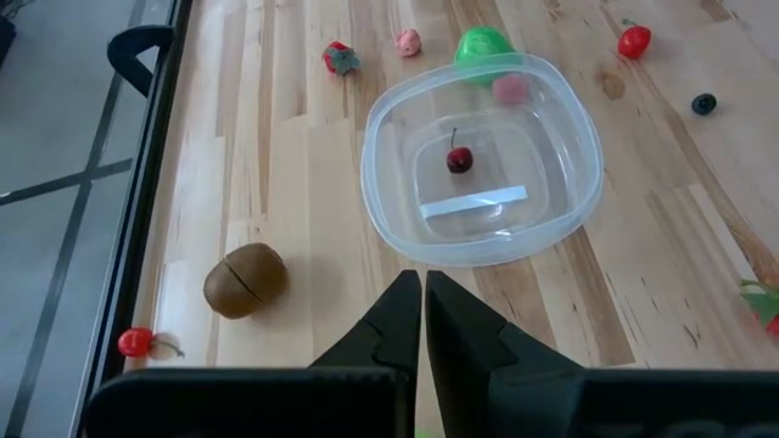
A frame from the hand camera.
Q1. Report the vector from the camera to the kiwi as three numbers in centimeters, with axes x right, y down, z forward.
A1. [-11.0, 4.3, 29.9]

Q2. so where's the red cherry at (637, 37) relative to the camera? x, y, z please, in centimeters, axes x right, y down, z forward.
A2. [21.5, -16.3, 34.2]

